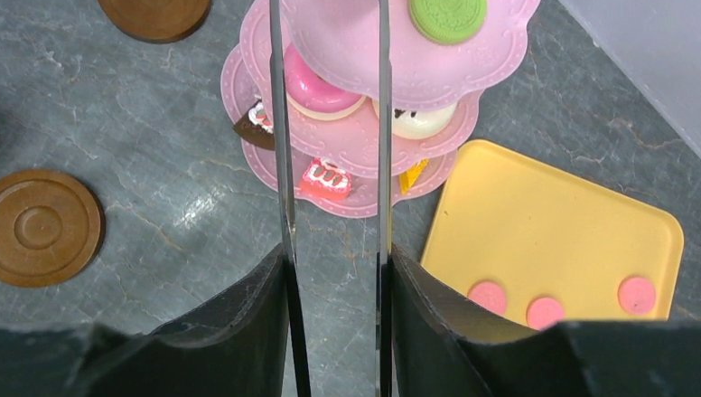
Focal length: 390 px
Tell me how far into the scene the point at (x=291, y=23) sits, measured from the camera. Measure in mm. Digits only.
Answer: 202
What distance is there between the point at (x=291, y=23) and the point at (x=670, y=252), in mm? Digits only.
Answer: 518
What's the range from the camera to the point at (x=309, y=157), in mm? Digits only.
Answer: 390
Find the distance between the point at (x=544, y=326) and the camera. Measure in mm. Digits only.
Answer: 430
distance camera the point at (x=663, y=11)
Measure in mm. Digits only.
Answer: 420
What's the straight distance from the point at (x=544, y=326) over to the point at (x=663, y=11), in mm? Digits only.
Answer: 361
